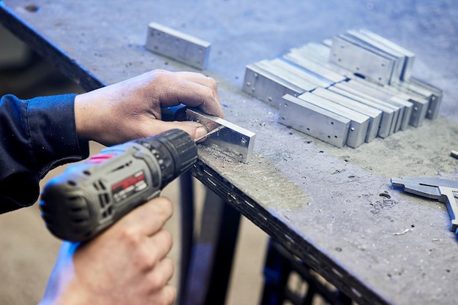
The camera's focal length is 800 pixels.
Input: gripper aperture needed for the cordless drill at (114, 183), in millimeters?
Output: 64 millimeters or so.
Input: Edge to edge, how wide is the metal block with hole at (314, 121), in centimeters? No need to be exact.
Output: Best guess: 4 centimeters.
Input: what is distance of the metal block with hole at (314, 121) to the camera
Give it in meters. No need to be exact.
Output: Roughly 1.04 meters.
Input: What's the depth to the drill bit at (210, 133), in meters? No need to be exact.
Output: 0.98 meters.
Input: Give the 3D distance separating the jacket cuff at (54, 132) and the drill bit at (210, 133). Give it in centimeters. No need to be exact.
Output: About 19 centimeters, straight-line.
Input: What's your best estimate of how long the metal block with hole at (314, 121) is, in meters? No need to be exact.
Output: Roughly 0.10 meters at its longest.
